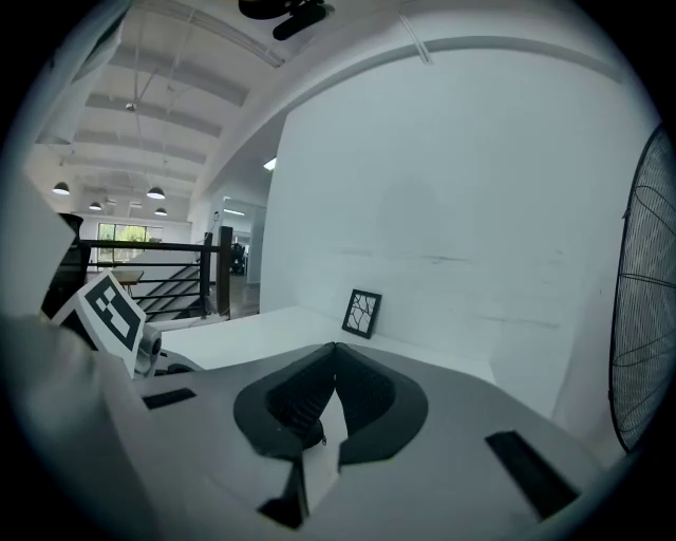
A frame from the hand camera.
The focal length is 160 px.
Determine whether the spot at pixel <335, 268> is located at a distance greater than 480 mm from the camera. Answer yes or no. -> yes
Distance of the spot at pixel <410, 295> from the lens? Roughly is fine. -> The camera is 47 cm from the spot at pixel <410, 295>.
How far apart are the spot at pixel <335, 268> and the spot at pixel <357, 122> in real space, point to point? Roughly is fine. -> About 73 cm, straight-line.
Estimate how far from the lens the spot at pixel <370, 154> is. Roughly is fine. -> It's about 58 cm away.
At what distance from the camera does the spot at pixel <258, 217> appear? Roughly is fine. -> Depth: 444 cm.
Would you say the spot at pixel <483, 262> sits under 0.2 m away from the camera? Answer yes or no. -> no
